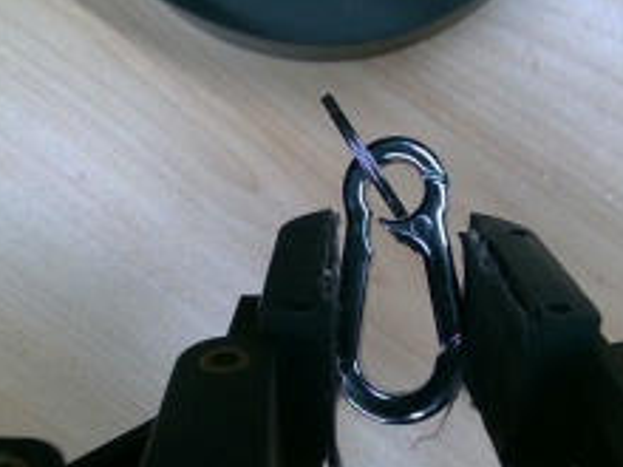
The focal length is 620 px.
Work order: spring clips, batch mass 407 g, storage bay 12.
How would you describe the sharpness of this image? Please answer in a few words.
Somewhat soft and low-resolution

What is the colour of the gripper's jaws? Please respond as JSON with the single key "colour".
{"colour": "black"}

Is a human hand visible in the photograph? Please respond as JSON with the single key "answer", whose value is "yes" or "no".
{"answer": "no"}

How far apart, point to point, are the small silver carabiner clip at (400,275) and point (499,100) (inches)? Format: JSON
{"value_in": 2.5}

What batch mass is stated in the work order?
The stated batch mass is 407 g.

